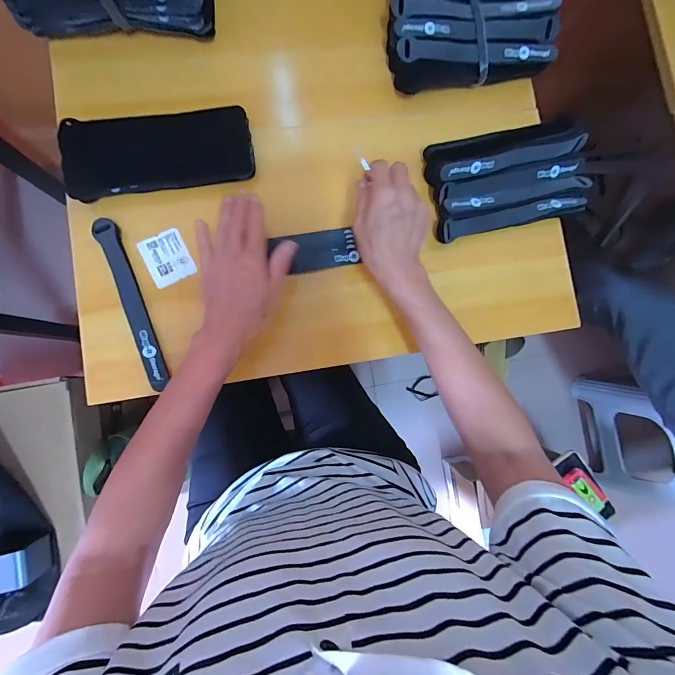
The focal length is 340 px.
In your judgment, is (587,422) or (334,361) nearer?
(334,361)

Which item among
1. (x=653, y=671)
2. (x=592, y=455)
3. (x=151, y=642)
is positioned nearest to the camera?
(x=653, y=671)

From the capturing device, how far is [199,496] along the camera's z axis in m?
0.49

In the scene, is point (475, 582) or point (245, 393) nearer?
point (475, 582)

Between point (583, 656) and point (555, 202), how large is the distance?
1.456ft

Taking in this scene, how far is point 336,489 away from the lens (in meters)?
0.37

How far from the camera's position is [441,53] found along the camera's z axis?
41.1 cm

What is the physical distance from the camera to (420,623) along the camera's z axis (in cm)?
19.5

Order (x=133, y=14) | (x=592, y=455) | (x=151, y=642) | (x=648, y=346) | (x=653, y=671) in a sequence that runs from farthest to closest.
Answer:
(x=592, y=455), (x=648, y=346), (x=133, y=14), (x=151, y=642), (x=653, y=671)

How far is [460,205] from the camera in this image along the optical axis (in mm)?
418

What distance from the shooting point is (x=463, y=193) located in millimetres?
417

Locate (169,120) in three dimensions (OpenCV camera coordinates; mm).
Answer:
(-193, -249, 394)

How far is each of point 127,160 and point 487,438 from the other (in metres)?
0.49

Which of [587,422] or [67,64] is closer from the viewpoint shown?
[67,64]

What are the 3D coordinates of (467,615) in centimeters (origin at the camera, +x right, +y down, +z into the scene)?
(7.4, 15.9, 19.8)

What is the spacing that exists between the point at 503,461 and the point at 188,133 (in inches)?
19.06

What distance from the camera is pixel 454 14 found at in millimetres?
414

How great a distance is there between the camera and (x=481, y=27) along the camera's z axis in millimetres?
415

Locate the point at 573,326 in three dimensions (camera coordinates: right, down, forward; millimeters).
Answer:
(305, -15, 444)

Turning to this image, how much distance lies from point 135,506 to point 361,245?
1.012ft

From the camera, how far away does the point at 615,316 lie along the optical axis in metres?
0.65

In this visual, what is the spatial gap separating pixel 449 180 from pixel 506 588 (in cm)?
39.1

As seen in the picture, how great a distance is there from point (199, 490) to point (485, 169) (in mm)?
561
